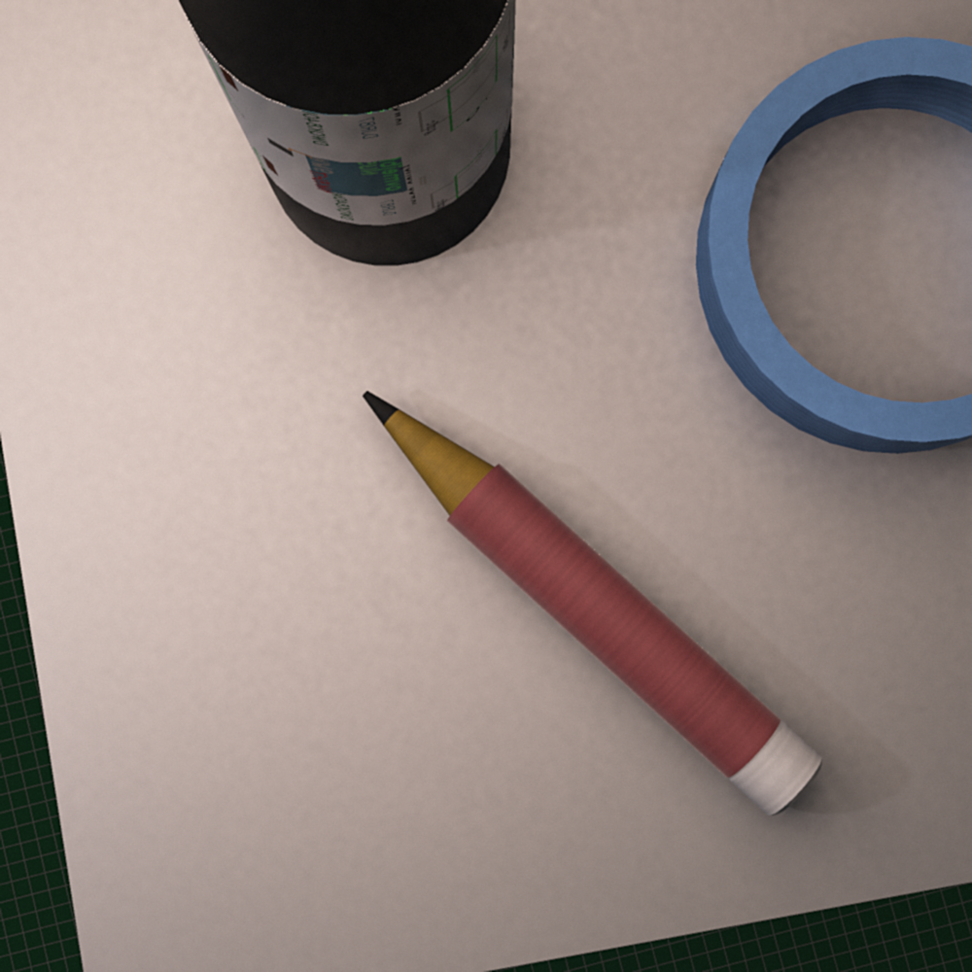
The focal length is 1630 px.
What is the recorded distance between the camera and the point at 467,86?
0.955 feet

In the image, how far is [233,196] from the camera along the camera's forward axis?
1.301 ft

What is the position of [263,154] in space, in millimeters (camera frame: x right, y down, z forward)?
(-45, -67, 331)

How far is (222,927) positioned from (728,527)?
0.498 feet

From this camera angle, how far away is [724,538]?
0.388 metres

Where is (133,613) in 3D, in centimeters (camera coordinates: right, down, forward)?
(-8.4, 3.0, 38.7)

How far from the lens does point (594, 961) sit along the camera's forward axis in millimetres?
1617

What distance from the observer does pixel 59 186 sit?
0.397m

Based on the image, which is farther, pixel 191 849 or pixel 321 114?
pixel 191 849

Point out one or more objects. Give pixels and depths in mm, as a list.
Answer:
- marker (609, 616): 368 mm

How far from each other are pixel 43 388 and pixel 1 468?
1.331 meters

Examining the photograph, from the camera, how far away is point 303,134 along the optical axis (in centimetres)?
29.5

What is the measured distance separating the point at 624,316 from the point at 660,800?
116 mm

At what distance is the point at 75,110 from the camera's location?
15.70 inches

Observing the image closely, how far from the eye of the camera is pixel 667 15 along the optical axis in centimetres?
40.0

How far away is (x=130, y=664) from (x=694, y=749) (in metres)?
0.135

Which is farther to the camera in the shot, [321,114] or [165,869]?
[165,869]
